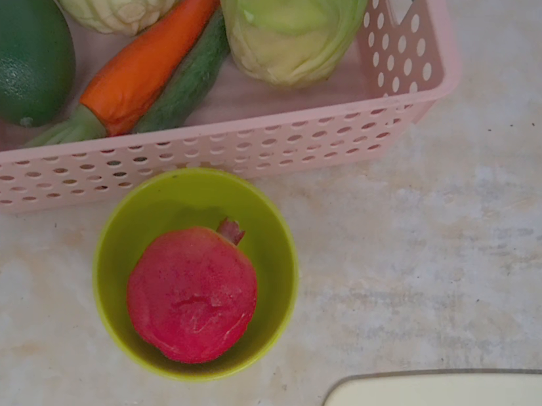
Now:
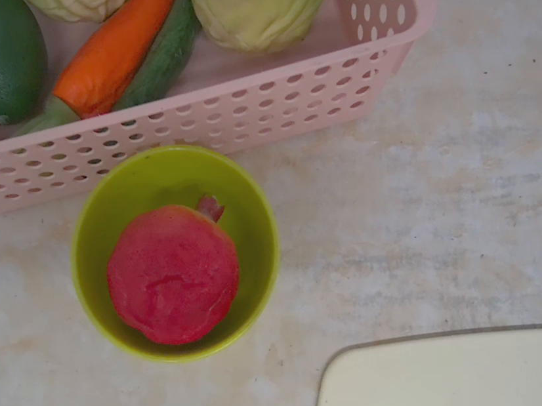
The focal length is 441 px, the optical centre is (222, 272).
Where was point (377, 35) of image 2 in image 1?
[400, 86]
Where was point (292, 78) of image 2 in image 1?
[324, 119]
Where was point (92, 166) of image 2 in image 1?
[115, 178]
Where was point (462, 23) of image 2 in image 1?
[471, 81]
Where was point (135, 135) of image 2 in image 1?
[165, 154]
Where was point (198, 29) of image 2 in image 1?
[226, 56]
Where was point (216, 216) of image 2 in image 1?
[236, 239]
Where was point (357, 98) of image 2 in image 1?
[376, 141]
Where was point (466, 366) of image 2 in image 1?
[458, 404]
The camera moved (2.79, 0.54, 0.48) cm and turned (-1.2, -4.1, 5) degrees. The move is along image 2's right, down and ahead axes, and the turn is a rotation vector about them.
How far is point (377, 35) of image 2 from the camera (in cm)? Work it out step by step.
In image 1: (400, 86)
Lens distortion: small, but non-square pixels can throw off triangulation
Estimated depth ≈ 25.3 cm
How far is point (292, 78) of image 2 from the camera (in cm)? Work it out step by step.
In image 1: (324, 119)
Lens distortion: small, but non-square pixels can throw off triangulation
Estimated depth ≈ 22.3 cm
